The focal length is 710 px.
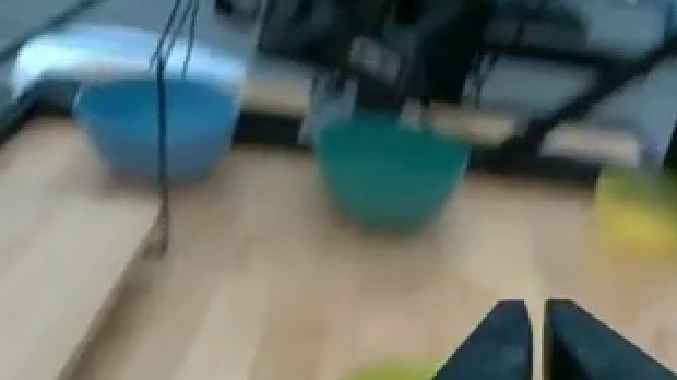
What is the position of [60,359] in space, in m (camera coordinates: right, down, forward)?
(-0.166, 0.104, 0.468)

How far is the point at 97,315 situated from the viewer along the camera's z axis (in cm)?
50.8

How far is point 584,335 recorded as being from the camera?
85 millimetres

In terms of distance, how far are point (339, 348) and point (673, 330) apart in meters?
0.300

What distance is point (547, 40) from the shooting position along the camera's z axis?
1.110 metres

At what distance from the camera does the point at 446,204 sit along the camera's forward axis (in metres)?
0.685

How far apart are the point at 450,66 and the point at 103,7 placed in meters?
2.909

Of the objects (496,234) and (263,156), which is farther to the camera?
(263,156)

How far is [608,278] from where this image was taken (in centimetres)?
65.1

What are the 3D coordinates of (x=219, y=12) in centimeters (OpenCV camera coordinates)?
(-9.9, -15.5, 65.6)

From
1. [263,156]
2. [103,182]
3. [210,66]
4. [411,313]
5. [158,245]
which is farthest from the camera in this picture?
[210,66]

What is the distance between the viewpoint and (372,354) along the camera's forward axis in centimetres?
54.3

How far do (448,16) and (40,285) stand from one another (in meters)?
0.571

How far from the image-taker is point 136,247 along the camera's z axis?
57.1cm

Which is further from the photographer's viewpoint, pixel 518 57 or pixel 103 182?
pixel 518 57

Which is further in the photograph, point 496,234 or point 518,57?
point 518,57

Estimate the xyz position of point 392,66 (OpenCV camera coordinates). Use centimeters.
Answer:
(4.9, -10.8, 62.7)

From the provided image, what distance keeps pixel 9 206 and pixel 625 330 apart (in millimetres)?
513

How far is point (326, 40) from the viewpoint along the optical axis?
2.039 ft

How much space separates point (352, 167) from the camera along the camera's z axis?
2.434ft

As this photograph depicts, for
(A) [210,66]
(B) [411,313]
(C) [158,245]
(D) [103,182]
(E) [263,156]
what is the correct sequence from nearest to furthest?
(B) [411,313] < (C) [158,245] < (D) [103,182] < (E) [263,156] < (A) [210,66]

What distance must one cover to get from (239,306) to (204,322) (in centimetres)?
3.1

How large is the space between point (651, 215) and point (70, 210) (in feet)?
1.793
